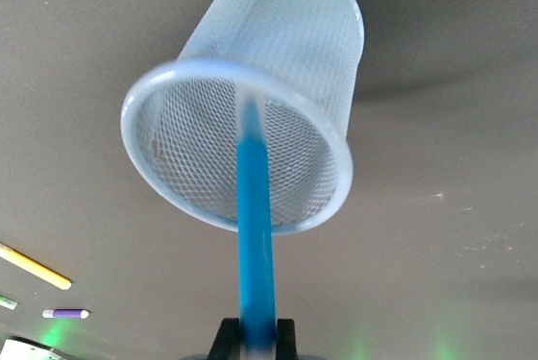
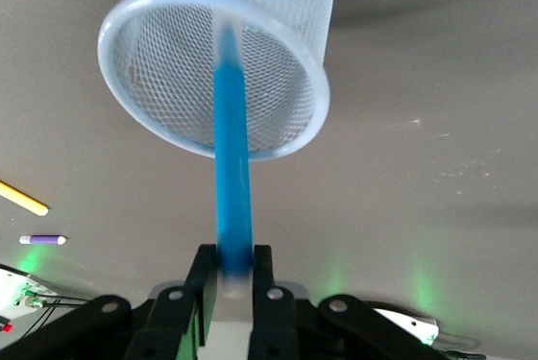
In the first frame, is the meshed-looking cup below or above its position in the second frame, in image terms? below
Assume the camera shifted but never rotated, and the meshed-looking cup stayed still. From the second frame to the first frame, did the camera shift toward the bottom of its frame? no
